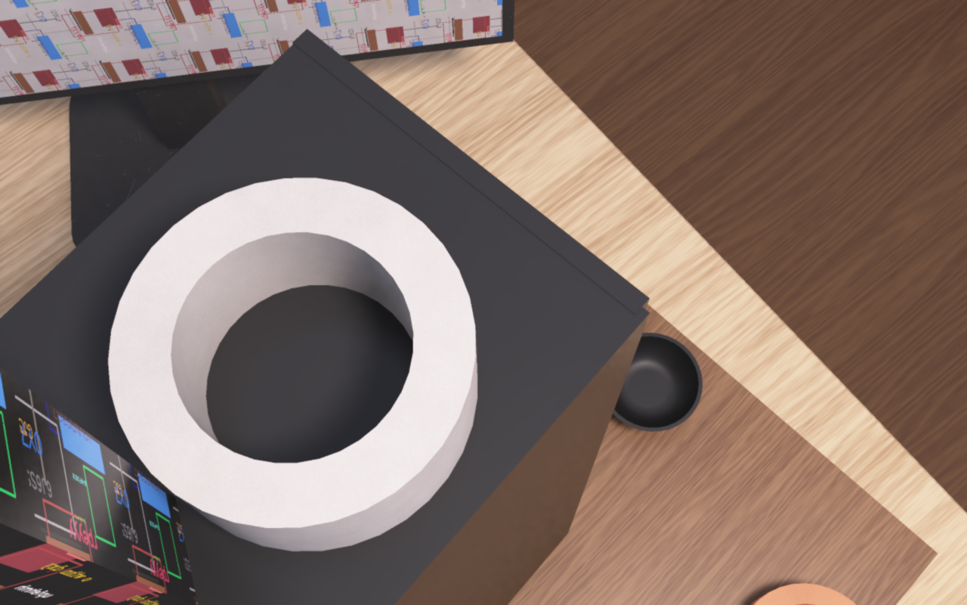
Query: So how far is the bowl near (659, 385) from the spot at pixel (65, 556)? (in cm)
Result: about 69.4 centimetres
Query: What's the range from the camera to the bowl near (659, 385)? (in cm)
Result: about 92.6 centimetres
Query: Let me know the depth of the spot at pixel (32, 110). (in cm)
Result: about 101.9 centimetres
